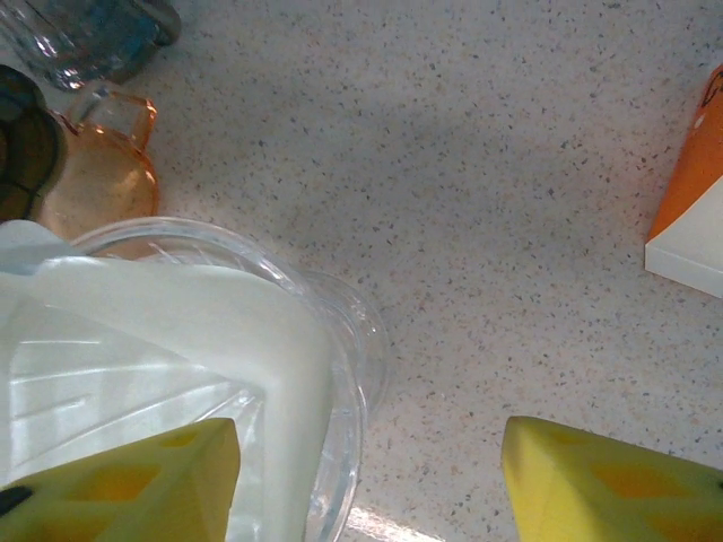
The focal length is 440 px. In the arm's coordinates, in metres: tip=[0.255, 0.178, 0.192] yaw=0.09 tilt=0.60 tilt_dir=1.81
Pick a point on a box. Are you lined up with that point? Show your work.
Box: at (689, 226)
Going straight down, the gripper lands at: (397, 370)
Error right in the image: about 0.152 m
Error up in the image: about 0.076 m
Image right, in the arm's axes = (cos(yaw), sin(yaw)) = (cos(0.09), sin(0.09)) = (0.996, 0.090)
Image up, in the arm's axes = (-sin(yaw), cos(yaw)) = (-0.090, 0.996)
Move = error right * image right + error up * image up = 0.152 * (0.996, 0.090) + 0.076 * (-0.090, 0.996) = (0.145, 0.089) m
New position = tip + move = (0.255, 0.178) + (0.145, 0.089) = (0.400, 0.267) m
Length of the move = sqrt(0.145^2 + 0.089^2) = 0.170 m
Lined up (within 0.02 m)? 0.170 >= 0.02, so no
